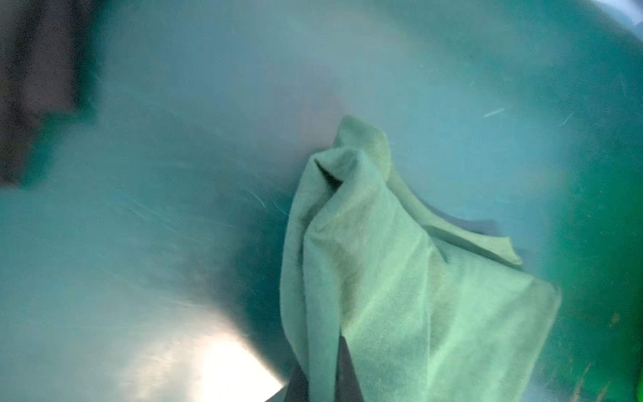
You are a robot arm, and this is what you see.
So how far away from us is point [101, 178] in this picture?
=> 137mm.
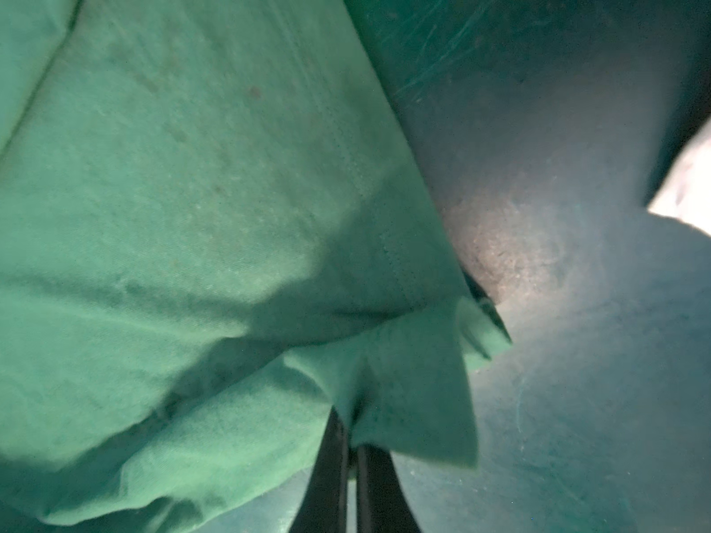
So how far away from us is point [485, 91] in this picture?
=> 99mm.
